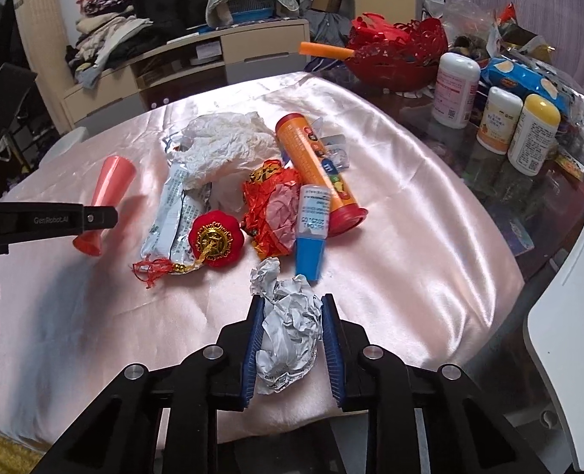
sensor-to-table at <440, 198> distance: 18.5 cm
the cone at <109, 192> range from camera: 18.4 cm
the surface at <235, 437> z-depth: 10.8 cm
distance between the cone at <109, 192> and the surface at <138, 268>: 8.6 cm
